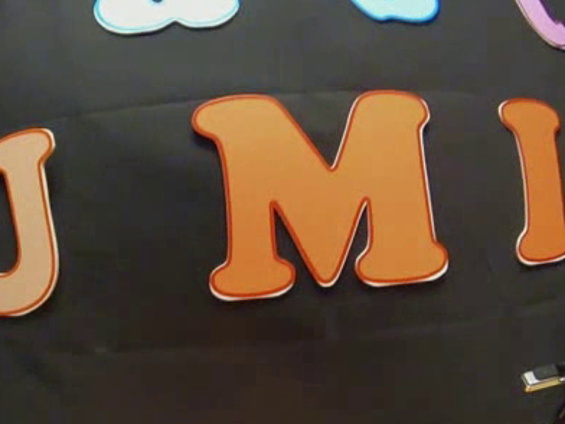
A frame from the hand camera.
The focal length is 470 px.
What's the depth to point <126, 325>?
25.4 inches
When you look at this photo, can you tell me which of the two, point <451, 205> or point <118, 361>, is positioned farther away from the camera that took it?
point <451, 205>
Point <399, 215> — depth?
29.3 inches
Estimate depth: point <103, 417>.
24.1 inches
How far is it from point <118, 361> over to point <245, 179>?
14.6 inches
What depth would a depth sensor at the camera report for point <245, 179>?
27.8 inches
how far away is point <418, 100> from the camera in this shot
31.0 inches
